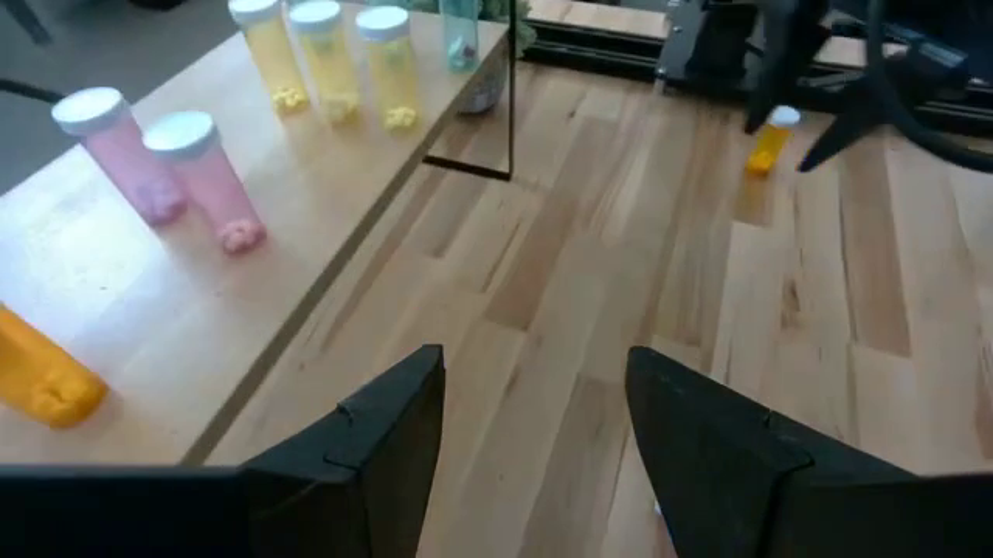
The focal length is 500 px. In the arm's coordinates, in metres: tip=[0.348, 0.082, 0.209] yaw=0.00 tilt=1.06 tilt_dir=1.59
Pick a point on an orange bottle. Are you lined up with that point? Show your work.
Orange bottle: pixel (53, 389)
Where the gripper would land if it went straight down: below the image
Offset right in the image ≈ -0.171 m
Offset up in the image ≈ 0.028 m
Image right, in the arm's axes = (cos(yaw), sin(yaw)) = (cos(0.00), sin(0.00)) = (1.000, 0.000)
Image up, in the arm's axes = (-sin(yaw), cos(yaw)) = (0.000, 1.000)
Move = offset right × image right + offset up × image up = -0.171 × (1.000, 0.000) + 0.028 × (0.000, 1.000) = (-0.171, 0.028) m
Target = tip + move = (0.348, 0.082) + (-0.171, 0.028) = (0.177, 0.110) m
Length of the move = √((-0.171)² + 0.028²) = 0.173 m
Lined up (within 0.02 m)? 0.173 ≥ 0.02, so no
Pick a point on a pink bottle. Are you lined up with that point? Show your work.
Pink bottle: pixel (90, 113)
Where the gripper would land if it went straight down: below the image
Offset right in the image ≈ -0.180 m
Offset up in the image ≈ 0.129 m
Image right, in the arm's axes = (cos(yaw), sin(yaw)) = (cos(0.00), sin(0.00)) = (1.000, 0.000)
Image up, in the arm's axes = (-sin(yaw), cos(yaw)) = (0.000, 1.000)
Move = offset right × image right + offset up × image up = -0.180 × (1.000, 0.000) + 0.129 × (0.000, 1.000) = (-0.180, 0.129) m
Target = tip + move = (0.348, 0.082) + (-0.180, 0.129) = (0.168, 0.211) m
Length of the move = √((-0.180)² + 0.129²) = 0.221 m
Lined up (within 0.02 m)? 0.221 ≥ 0.02, so no
